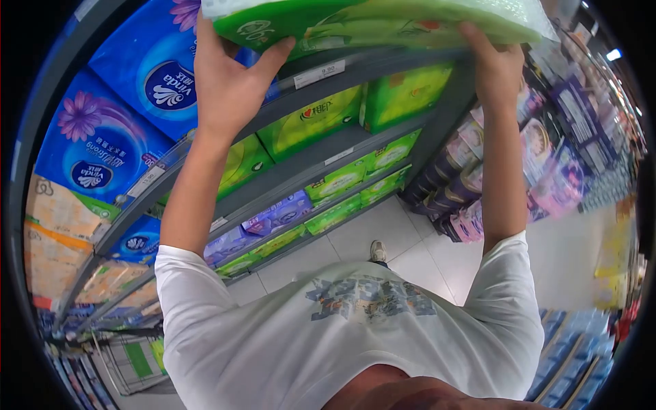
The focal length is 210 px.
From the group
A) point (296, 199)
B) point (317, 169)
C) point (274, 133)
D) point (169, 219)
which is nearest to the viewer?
point (169, 219)

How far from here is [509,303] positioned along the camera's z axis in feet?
0.553

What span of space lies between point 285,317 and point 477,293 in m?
0.276

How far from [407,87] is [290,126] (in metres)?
0.360

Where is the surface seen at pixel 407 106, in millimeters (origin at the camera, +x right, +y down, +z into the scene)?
(245, -333, 609)

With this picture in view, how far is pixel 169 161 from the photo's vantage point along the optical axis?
283mm

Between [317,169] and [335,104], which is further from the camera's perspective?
[317,169]

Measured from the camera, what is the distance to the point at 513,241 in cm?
22.0

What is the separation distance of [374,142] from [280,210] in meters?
0.420

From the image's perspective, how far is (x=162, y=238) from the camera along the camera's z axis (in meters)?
0.211

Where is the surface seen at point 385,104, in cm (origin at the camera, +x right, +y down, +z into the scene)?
(15.6, -30.2, 55.5)

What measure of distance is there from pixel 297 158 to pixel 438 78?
0.562m

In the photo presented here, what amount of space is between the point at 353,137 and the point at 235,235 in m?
0.563

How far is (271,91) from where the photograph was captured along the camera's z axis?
300 millimetres

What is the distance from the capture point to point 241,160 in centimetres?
53.7

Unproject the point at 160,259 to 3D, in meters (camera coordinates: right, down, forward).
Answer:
(-0.237, 0.071, 0.209)

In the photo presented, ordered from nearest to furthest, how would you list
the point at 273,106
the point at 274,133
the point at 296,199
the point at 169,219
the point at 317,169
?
the point at 169,219
the point at 273,106
the point at 274,133
the point at 317,169
the point at 296,199

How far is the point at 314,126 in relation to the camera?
598 millimetres

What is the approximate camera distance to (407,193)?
4.513ft

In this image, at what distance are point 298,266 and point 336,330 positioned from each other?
1.317 metres

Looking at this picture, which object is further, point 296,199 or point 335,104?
point 296,199

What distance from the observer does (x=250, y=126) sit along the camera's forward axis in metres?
0.327
